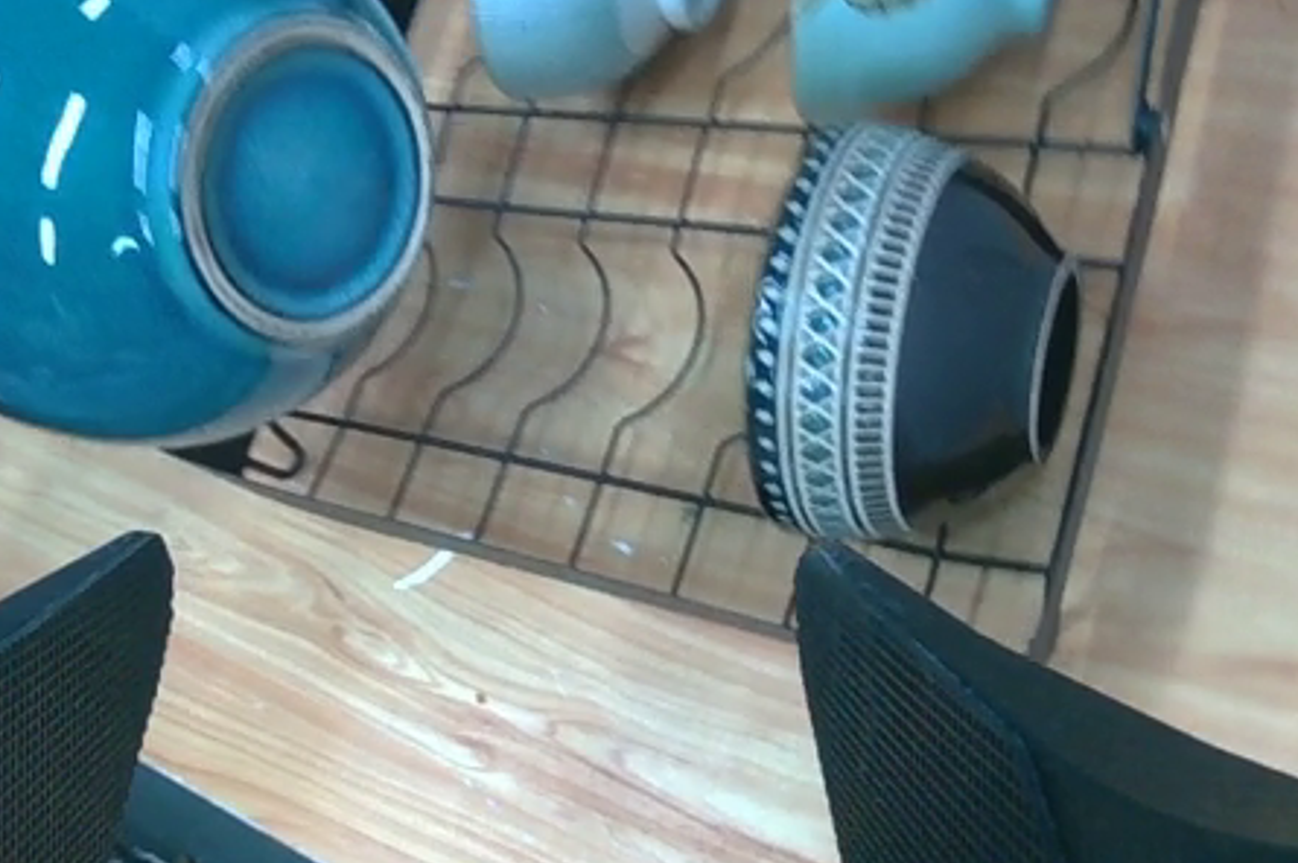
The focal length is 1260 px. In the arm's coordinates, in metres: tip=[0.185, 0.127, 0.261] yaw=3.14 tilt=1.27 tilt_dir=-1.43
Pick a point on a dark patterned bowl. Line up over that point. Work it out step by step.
Dark patterned bowl: at (911, 330)
Spot straight below the gripper: (880, 755)
Offset right in the image ~ 0.035 m
Offset up in the image ~ 0.082 m
Image right, in the arm's axes = (cos(yaw), sin(yaw)) = (cos(3.14), sin(3.14)) = (-1.000, 0.002)
Image up, in the arm's axes = (-sin(yaw), cos(yaw)) = (-0.002, -1.000)
Move = offset right * image right + offset up * image up = 0.035 * (-1.000, 0.002) + 0.082 * (-0.002, -1.000) = (-0.035, -0.082) m
Target = tip + move = (0.185, 0.127) + (-0.035, -0.082) = (0.150, 0.045) m
Distance to move = sqrt((-0.035)**2 + (-0.082)**2) = 0.089 m
Lined up already (within 0.02 m)? 0.089 >= 0.02, so no
